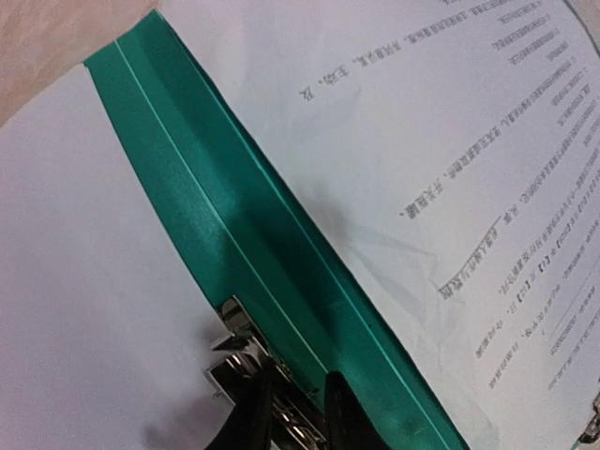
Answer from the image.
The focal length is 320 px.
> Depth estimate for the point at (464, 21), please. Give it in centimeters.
11.8 cm
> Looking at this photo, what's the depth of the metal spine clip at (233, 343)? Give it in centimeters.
10.4 cm
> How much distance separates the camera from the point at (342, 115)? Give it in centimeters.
11.0 cm
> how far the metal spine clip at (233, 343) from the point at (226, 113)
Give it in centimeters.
8.0 cm
